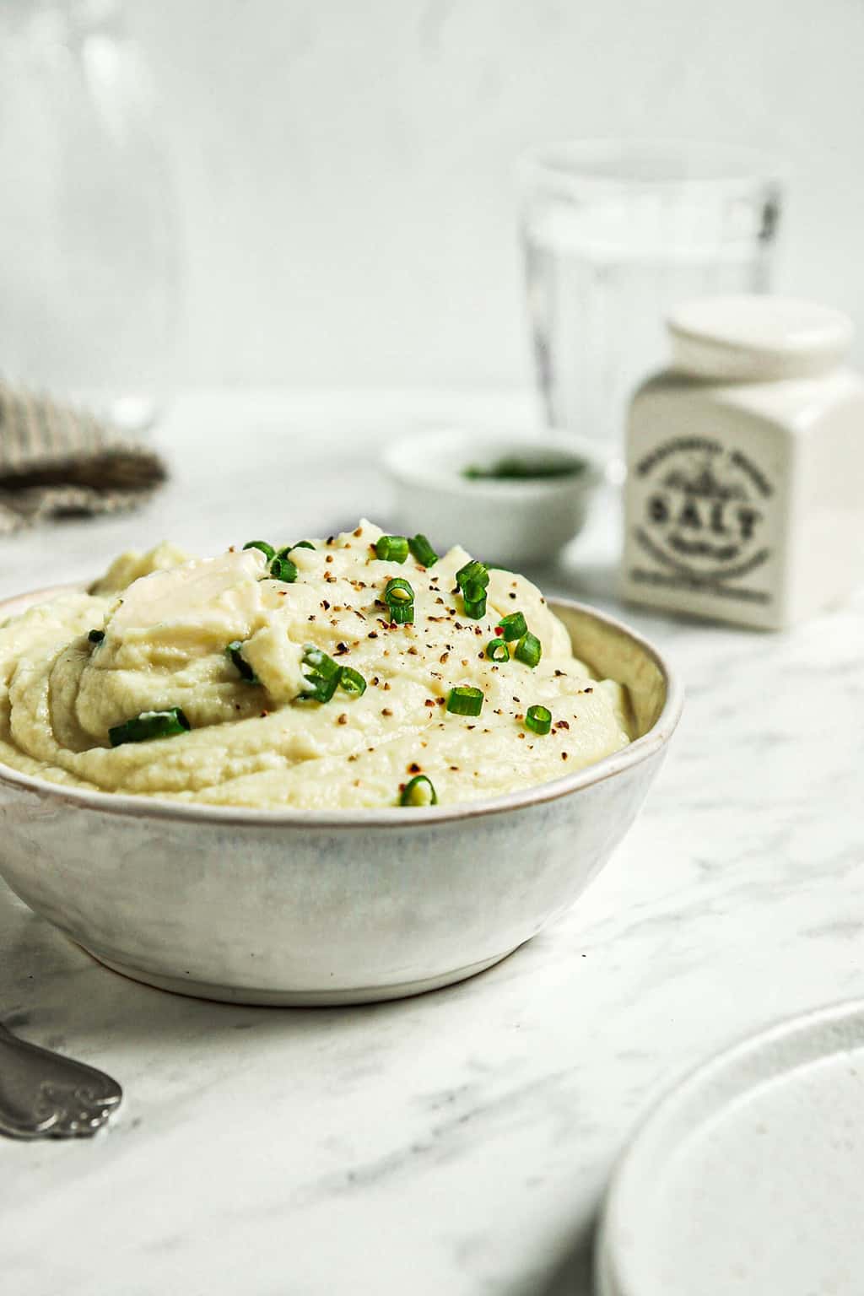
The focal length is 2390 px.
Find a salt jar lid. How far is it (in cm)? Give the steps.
Pixel: (757, 337)
Edge pixels: (670, 336), (851, 338)
Size in pixels = sqrt((851 - 670)^2 + (338 - 336)^2) = 181 px
Actual size: about 5.2 cm
Depth = focal length * actual size / size in pixels = 2390 * 5.2 / 181 = 68.7 cm
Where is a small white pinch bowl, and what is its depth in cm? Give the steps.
Pixel: (490, 499)
Edge pixels: (391, 483), (588, 499)
Size in pixels = sqrt((588 - 391)^2 + (499 - 483)^2) = 198 px
Actual size: about 6.1 cm
Depth = focal length * actual size / size in pixels = 2390 * 6.1 / 198 = 73.6 cm
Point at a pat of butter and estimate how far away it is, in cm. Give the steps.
Pixel: (196, 602)
Edge pixels: (106, 623), (267, 586)
Size in pixels = sqrt((267 - 106)^2 + (623 - 586)^2) = 165 px
Actual size: about 3.6 cm
Depth = focal length * actual size / size in pixels = 2390 * 3.6 / 165 = 52.1 cm
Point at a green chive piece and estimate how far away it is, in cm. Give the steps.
Pixel: (149, 726)
Edge pixels: (108, 735), (186, 720)
Size in pixels = sqrt((186 - 108)^2 + (735 - 720)^2) = 79 px
Actual size: about 1.7 cm
Depth = focal length * actual size / size in pixels = 2390 * 1.7 / 79 = 51.4 cm
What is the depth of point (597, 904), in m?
0.551
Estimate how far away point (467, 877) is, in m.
0.490
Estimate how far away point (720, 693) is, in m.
0.660
